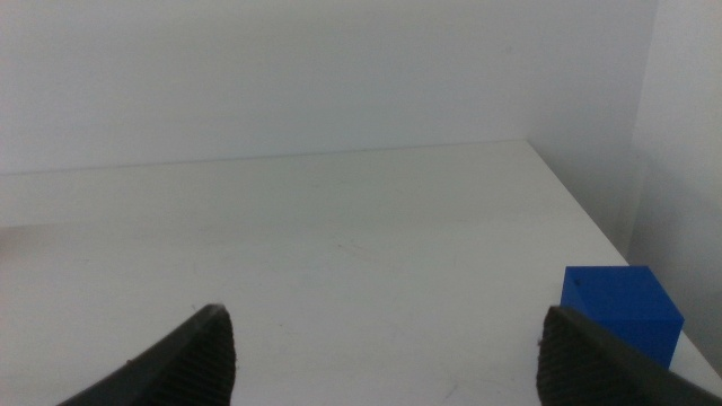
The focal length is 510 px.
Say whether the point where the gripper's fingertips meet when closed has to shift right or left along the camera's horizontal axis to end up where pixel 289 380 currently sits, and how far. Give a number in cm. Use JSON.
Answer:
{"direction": "left", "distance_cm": 4.8}

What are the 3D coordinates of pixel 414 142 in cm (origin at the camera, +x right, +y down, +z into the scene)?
(7.8, -8.0, 65.0)

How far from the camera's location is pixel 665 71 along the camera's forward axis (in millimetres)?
577

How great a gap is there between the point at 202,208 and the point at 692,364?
17.64 inches

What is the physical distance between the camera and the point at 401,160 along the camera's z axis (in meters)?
0.625

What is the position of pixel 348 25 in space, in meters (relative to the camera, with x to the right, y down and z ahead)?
(-0.006, -0.205, 0.580)

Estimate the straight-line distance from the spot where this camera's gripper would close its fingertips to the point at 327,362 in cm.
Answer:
23.0

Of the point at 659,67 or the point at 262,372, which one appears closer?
the point at 262,372

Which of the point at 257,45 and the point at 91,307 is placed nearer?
the point at 91,307

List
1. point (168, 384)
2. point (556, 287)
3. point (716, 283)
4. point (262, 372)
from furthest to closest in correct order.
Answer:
point (716, 283)
point (556, 287)
point (262, 372)
point (168, 384)

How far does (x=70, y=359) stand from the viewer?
13.92 inches

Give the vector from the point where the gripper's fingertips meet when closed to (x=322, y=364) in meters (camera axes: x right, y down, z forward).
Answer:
(-0.028, 0.072, 0.216)

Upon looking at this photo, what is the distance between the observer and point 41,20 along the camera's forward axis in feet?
1.871

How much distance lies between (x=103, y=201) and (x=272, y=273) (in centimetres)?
26.5

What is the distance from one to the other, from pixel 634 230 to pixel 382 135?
351mm

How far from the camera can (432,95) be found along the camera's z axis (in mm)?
621

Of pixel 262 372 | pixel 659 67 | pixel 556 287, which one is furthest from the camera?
pixel 659 67

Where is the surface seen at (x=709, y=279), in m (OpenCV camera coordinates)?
(0.367, 0.076, 0.527)

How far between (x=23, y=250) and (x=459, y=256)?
16.10 inches

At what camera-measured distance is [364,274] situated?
42.1 centimetres

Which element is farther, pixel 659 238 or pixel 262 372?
pixel 659 238

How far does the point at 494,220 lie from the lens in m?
0.485

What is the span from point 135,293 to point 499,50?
0.466 meters

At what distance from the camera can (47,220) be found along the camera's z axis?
1.774ft

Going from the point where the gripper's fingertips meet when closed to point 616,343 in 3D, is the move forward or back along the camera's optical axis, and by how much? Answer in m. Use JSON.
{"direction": "back", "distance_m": 0.023}

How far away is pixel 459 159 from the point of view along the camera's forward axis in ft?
2.026

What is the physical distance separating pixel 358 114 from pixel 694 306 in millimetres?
433
